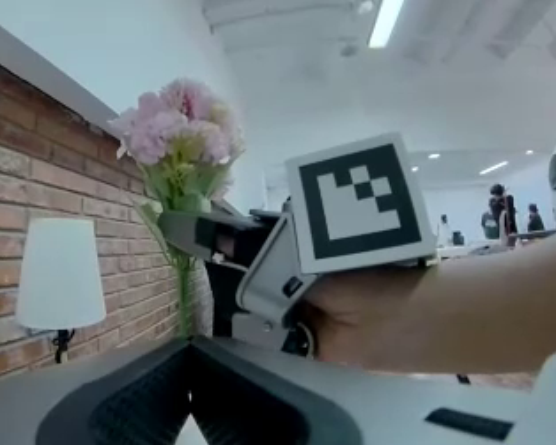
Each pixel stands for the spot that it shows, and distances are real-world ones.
Based on this photo, what's the distance between point [326, 32] and point [73, 210]? Answer: 268.8 centimetres
Work out how far point [372, 224] is from the camera's viewpoint. Answer: 12.9 centimetres
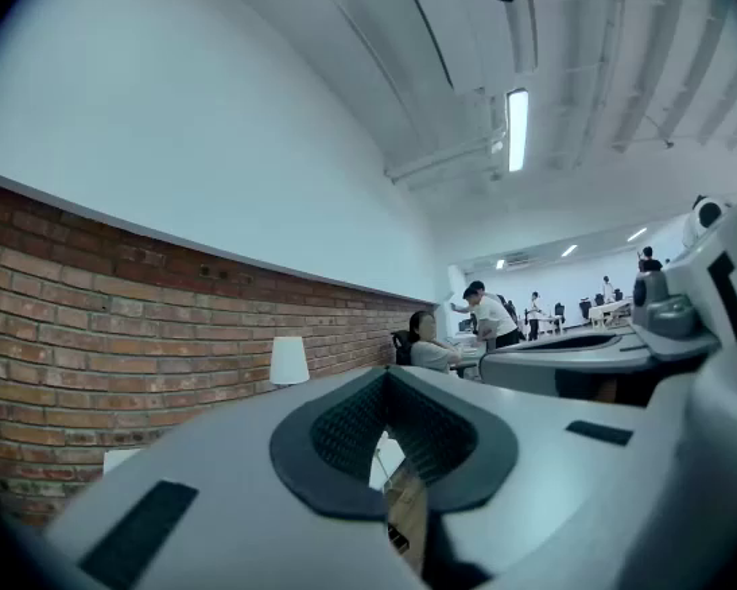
Based on this photo, what's the distance between point [210, 190] and point [535, 156]? Answer: 357.0 centimetres
Work out how far point [535, 156] is from the camera's viewpoint. Answer: 191.9 centimetres
